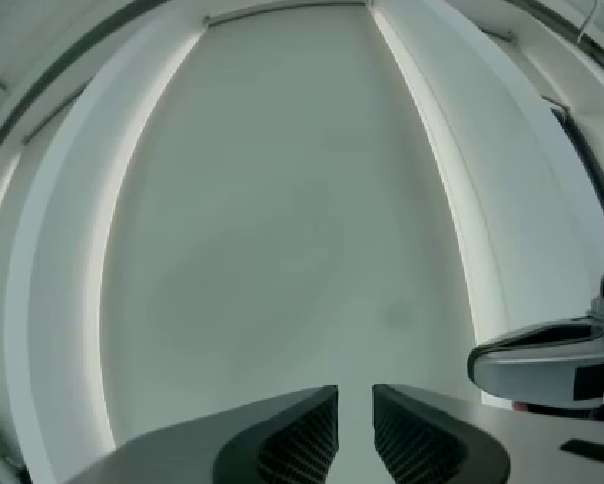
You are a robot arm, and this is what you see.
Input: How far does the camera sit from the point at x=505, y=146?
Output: Approximately 22.1 cm.
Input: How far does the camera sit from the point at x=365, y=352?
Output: Approximately 28.4 cm.
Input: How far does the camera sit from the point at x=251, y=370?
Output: Approximately 30.1 cm.
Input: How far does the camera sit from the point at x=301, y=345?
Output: Approximately 30.4 cm.
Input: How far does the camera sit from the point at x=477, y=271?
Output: Approximately 27.9 cm.
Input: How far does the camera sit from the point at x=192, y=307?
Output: Approximately 35.2 cm.
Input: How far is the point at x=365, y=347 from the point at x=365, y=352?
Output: 0.9 cm
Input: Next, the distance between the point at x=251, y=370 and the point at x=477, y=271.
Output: Somewhere around 40.2 cm.
